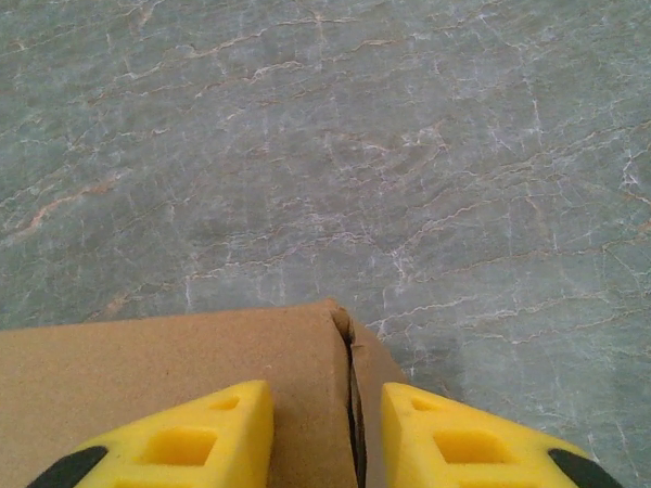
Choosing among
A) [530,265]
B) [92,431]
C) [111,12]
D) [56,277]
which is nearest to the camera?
[92,431]

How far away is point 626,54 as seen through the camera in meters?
0.265

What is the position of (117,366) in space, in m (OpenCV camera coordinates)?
(-0.055, 0.032, 0.112)

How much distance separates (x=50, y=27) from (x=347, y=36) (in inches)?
11.86

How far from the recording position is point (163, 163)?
33.1 centimetres

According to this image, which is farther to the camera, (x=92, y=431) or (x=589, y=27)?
(x=589, y=27)

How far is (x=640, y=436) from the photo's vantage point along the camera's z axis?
214mm

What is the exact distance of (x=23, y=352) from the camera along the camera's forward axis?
0.120 m

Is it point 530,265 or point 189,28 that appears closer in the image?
point 530,265

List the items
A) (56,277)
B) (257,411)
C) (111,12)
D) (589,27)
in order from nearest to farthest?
(257,411) < (589,27) < (56,277) < (111,12)

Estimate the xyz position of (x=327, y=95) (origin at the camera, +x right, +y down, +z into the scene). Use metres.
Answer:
(0.001, -0.109, 0.311)

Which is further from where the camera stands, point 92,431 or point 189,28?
point 189,28

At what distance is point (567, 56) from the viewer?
27.4 cm

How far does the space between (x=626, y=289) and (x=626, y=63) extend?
0.144 m

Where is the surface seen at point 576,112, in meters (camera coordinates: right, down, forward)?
(0.158, -0.083, 0.264)

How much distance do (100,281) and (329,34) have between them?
0.257 metres

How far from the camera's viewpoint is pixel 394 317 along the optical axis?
0.259 m

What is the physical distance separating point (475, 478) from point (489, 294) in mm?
204

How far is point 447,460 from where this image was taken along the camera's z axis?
0.232 feet

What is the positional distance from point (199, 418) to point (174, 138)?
0.302m

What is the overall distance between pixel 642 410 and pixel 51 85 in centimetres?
50.5

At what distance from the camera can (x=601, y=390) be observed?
223 mm

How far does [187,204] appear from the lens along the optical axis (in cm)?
31.6
